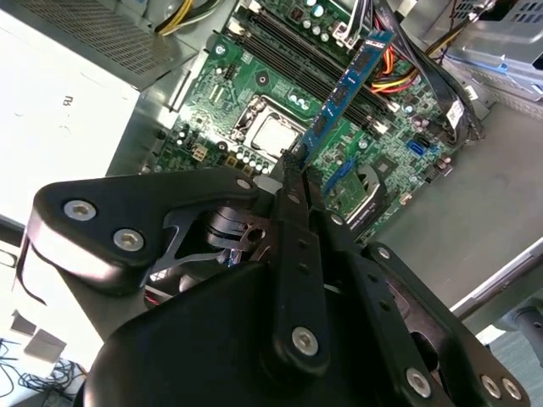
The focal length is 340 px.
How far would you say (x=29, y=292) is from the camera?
3.13 inches

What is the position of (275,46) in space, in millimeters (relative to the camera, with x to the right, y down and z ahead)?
(4, -129, 277)

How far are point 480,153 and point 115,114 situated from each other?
11.74 inches

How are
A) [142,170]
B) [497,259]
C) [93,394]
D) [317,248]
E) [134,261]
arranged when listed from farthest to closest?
[142,170]
[497,259]
[317,248]
[134,261]
[93,394]

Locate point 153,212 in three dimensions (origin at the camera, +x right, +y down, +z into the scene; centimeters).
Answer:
(-2.9, 0.3, 8.3)

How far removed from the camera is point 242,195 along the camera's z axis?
0.111m

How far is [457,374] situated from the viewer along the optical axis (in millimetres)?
82

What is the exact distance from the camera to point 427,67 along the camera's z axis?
0.225m

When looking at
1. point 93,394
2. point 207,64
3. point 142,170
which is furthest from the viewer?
point 142,170

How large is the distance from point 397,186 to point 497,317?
155 millimetres

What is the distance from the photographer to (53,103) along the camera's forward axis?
0.166 m

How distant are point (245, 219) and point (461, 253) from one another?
0.754ft

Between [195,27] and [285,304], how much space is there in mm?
279

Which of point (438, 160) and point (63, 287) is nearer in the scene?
point (63, 287)

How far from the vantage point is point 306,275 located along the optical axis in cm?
8.2

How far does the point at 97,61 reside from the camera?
16.0 cm

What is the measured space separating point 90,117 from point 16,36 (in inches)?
1.72

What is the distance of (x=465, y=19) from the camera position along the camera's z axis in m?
0.224

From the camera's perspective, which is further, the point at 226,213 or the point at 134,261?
the point at 226,213

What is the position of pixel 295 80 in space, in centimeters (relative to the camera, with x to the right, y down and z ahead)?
(2.2, -10.4, 29.0)

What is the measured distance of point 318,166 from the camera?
0.337 m

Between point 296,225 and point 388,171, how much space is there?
0.261 metres
